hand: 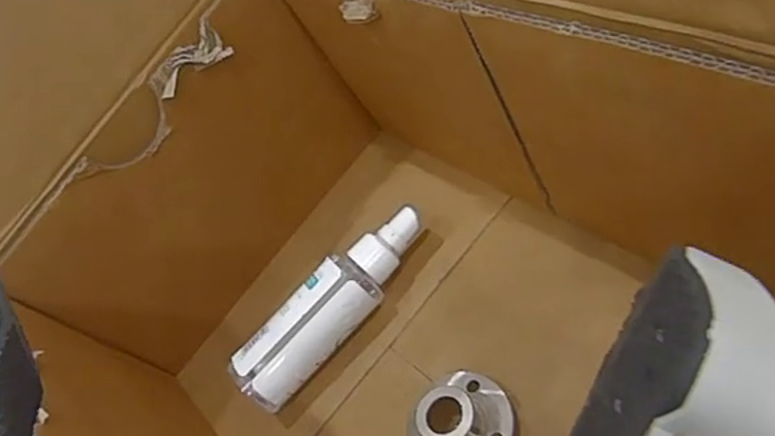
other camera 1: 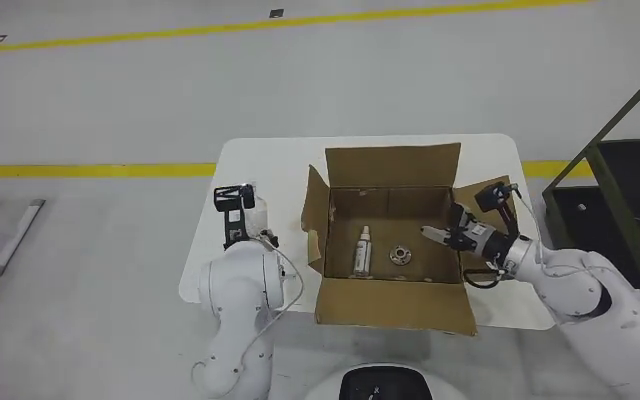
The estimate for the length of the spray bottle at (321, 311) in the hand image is 5 in.
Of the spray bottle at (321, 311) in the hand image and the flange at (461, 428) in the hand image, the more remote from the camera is the spray bottle.
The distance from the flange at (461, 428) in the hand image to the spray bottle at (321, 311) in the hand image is 4 in.
